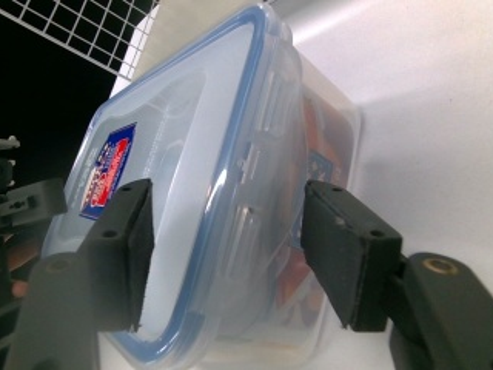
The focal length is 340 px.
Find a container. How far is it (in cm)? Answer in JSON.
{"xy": [233, 125], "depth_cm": 10.1}
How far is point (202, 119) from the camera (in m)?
0.115
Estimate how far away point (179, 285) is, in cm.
9.3
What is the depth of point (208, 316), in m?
0.089
